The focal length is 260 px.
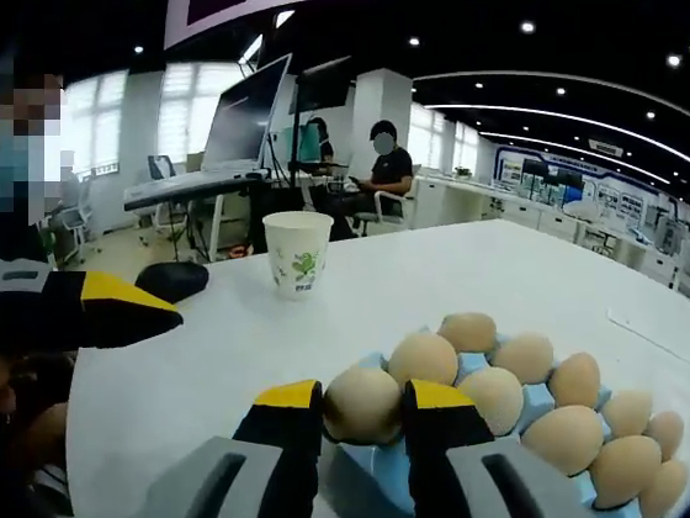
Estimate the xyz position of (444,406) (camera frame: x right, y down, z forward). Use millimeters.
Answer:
(34, 51, 75)

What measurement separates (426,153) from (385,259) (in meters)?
5.888

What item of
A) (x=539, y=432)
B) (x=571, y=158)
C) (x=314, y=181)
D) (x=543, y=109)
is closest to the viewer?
(x=539, y=432)

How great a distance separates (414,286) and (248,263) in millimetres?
230

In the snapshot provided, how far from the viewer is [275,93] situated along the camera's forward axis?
0.398 m

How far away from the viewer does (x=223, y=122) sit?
1.766 ft

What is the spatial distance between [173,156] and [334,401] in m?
4.583

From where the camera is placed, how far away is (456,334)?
0.519 feet

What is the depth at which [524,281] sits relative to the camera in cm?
34.5

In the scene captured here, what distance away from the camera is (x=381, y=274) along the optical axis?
0.347 metres

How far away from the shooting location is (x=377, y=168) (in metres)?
2.204

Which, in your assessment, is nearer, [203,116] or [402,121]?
[203,116]

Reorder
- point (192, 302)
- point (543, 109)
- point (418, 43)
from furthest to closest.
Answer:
1. point (543, 109)
2. point (418, 43)
3. point (192, 302)

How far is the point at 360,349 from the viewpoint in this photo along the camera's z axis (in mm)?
204

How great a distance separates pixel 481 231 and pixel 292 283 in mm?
588

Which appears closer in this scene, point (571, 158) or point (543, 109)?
point (543, 109)

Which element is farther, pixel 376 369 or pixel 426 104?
pixel 426 104

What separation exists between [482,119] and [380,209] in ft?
17.338

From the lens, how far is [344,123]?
189.78 inches

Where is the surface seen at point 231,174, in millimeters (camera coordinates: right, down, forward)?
(-207, -151, 421)

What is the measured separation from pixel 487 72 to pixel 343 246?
4380 mm

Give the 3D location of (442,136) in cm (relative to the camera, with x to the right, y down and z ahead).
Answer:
(229.3, -294.9, 540.8)

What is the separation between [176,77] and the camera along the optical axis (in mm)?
2778
